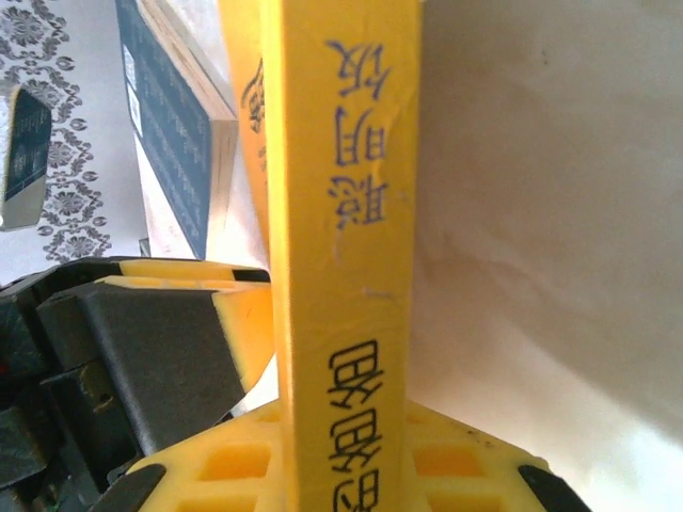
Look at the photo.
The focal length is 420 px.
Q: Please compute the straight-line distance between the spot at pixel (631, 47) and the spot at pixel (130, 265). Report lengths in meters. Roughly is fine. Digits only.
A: 0.17
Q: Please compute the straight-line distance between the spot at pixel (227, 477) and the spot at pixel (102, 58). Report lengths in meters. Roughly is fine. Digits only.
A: 0.47
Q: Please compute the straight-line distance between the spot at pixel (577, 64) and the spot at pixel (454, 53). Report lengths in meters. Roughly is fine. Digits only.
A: 0.03
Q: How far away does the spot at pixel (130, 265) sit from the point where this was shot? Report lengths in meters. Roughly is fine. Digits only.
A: 0.17
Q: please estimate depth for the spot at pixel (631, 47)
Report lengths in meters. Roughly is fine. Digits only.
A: 0.07
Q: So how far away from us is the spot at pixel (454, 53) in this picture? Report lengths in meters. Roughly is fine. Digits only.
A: 0.10
